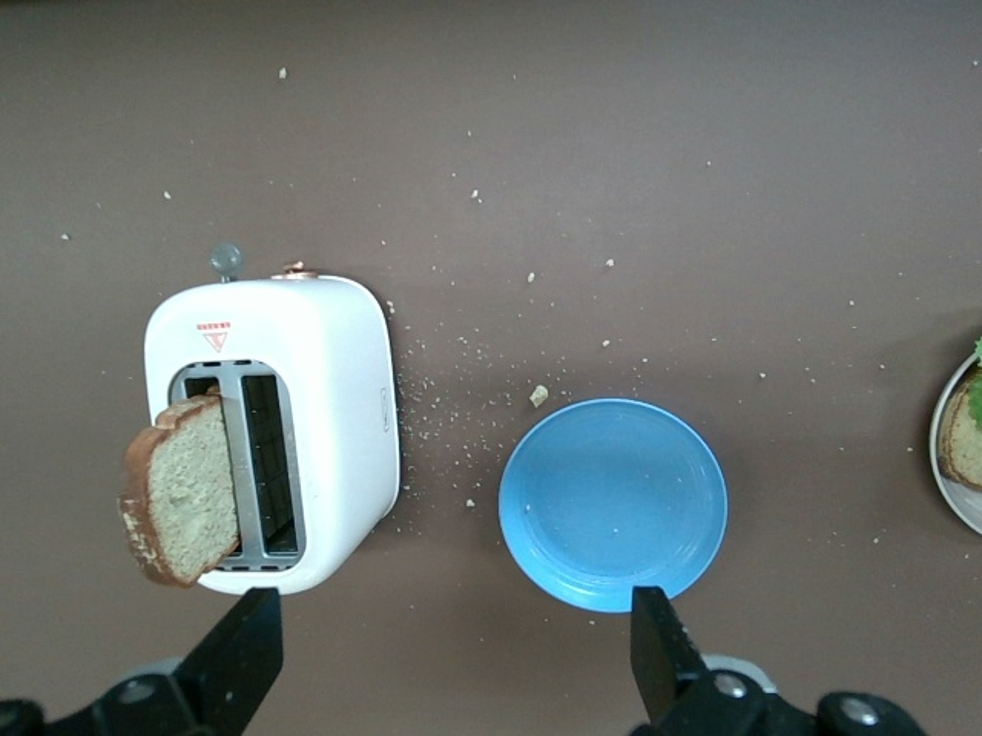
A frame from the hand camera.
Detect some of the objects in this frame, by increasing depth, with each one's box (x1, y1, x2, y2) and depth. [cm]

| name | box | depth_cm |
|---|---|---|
| bread slice | [118, 394, 238, 587] | 35.4 |
| white toaster | [144, 264, 399, 593] | 38.7 |
| blue plate | [499, 399, 727, 613] | 53.8 |

